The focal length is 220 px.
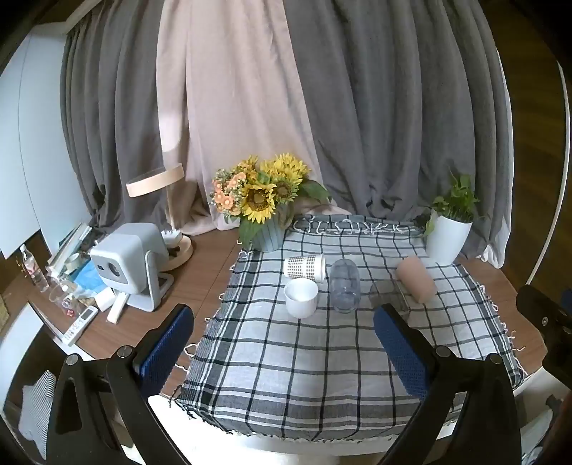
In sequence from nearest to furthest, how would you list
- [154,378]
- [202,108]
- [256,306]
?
[154,378], [256,306], [202,108]

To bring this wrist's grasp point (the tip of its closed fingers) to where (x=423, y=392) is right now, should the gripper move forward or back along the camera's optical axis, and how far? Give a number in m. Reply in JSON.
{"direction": "back", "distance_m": 0.079}

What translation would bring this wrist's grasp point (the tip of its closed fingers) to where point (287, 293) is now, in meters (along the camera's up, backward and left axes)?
(-0.067, -0.304, -0.011)

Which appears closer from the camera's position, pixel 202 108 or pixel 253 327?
pixel 253 327

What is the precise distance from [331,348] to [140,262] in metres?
0.436

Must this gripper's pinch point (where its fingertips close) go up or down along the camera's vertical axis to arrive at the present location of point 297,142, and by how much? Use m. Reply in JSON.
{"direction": "up", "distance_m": 0.332}

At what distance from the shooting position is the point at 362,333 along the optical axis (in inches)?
15.42

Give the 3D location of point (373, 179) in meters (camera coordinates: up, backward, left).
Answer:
(0.203, -0.633, -0.287)

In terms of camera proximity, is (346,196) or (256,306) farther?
(346,196)

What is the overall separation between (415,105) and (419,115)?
30mm

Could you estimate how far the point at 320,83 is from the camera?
49.8 centimetres

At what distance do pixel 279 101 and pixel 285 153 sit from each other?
16.2 centimetres

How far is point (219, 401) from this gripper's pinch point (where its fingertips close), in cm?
29.5

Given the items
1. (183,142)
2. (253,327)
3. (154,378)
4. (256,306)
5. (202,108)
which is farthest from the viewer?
(183,142)

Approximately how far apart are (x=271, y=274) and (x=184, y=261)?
28.3 centimetres

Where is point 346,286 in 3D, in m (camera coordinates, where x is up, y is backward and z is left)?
(-0.100, -0.491, -0.149)

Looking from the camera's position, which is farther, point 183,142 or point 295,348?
point 183,142

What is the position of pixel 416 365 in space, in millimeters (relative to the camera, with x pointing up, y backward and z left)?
(-45, -60, -49)

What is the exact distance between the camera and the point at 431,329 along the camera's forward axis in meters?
0.365

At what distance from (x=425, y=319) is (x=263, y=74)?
75.1 cm

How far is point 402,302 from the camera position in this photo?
44.5 centimetres

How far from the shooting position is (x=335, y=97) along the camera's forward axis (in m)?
0.495

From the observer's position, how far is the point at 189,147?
67.0cm

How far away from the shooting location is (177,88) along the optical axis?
0.510 m

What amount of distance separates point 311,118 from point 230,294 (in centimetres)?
56.2

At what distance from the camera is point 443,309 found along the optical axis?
15.79 inches

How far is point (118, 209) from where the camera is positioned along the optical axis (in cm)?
79.1
